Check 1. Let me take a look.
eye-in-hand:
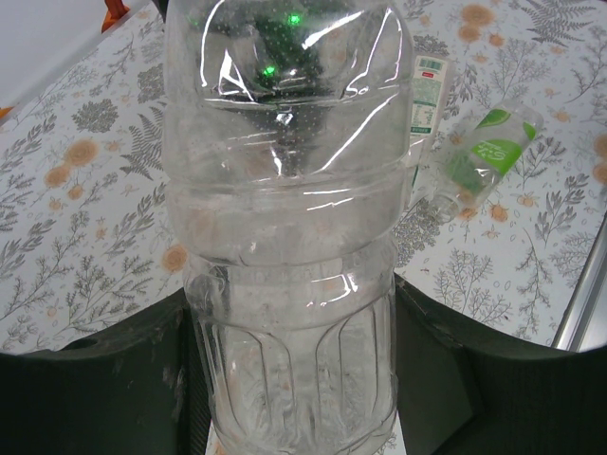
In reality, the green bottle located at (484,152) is fifty-one millimetres wide.
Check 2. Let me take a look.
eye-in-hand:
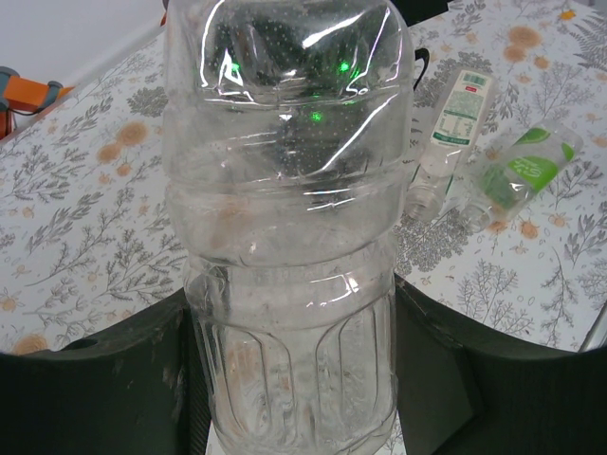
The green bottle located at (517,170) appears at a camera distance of three hundred ninety millimetres.
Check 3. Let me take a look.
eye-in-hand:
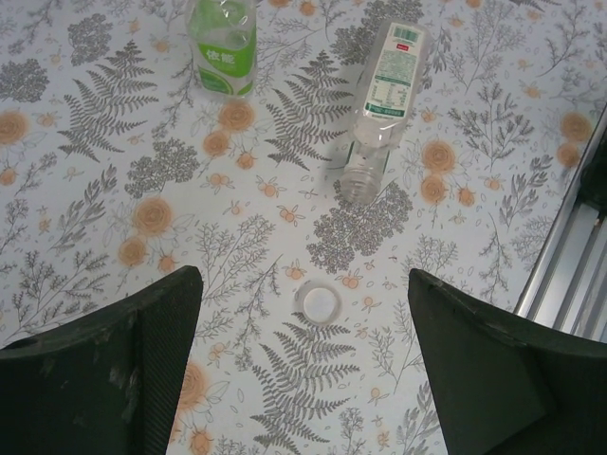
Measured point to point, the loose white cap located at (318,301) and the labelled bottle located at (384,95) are two hundred twenty-two millimetres apart.
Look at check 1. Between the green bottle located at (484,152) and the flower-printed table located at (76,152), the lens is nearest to the green bottle.
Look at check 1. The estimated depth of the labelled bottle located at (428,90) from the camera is four hundred twelve millimetres.
